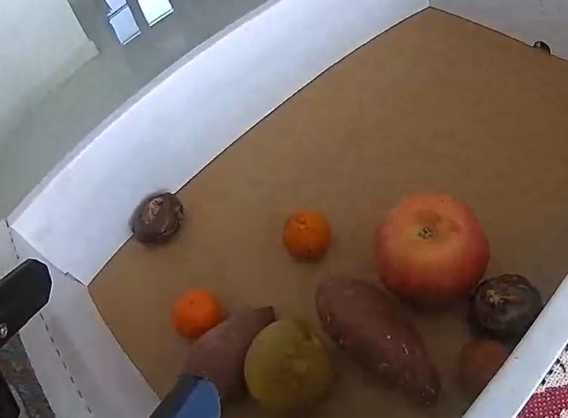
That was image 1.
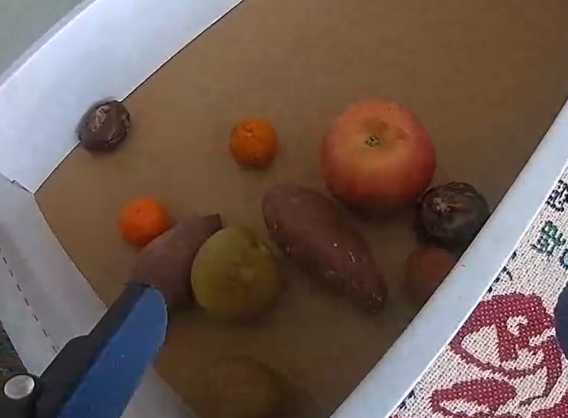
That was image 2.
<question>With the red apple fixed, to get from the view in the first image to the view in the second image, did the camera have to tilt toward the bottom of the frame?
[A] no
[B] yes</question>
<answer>[B] yes</answer>
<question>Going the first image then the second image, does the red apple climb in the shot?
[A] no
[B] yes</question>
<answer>[B] yes</answer>
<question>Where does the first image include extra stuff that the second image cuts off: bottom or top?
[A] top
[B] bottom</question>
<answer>[A] top</answer>
